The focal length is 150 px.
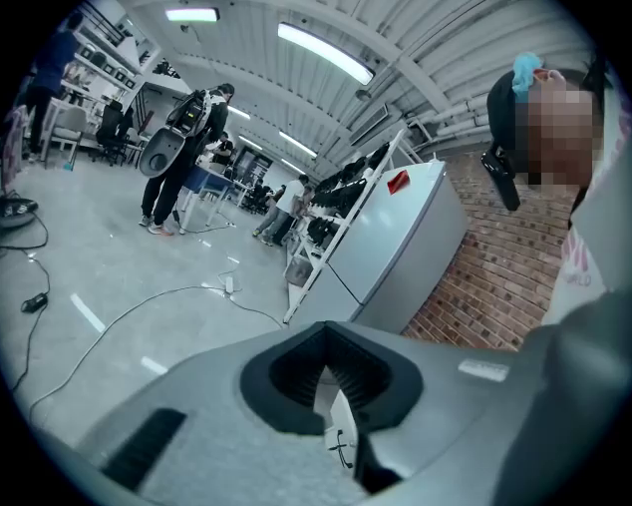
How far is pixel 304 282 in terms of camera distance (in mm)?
1601

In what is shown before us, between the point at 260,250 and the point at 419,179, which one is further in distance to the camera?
the point at 260,250

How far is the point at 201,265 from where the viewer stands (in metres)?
1.24

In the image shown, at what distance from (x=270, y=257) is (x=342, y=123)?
9.592 ft

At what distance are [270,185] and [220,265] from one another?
159.94 inches

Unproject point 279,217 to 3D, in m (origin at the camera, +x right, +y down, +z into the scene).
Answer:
(-0.740, -0.727, 2.958)

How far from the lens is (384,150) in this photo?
1.02 meters

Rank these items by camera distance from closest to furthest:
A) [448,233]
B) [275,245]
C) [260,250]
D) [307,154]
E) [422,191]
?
[422,191] → [448,233] → [260,250] → [275,245] → [307,154]

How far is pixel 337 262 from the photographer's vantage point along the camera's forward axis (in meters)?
1.02

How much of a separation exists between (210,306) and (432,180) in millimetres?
1581

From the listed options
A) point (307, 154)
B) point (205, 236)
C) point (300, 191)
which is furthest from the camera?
point (307, 154)

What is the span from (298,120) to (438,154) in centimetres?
317.7

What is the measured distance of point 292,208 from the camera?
2885 mm

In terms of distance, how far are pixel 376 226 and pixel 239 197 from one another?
5153 mm

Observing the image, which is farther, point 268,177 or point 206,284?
point 268,177

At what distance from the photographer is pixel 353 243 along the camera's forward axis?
3.152 feet

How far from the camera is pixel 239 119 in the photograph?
11.248ft

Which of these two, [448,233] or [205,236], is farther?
[205,236]

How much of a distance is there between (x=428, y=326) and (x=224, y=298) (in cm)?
151.8

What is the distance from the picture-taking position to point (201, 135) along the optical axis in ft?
2.98

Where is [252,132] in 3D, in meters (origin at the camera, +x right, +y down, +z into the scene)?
(-2.103, -3.925, 3.901)

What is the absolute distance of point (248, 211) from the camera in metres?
4.74

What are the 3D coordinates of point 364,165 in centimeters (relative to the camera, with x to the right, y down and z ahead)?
(50.2, -91.9, 138.8)
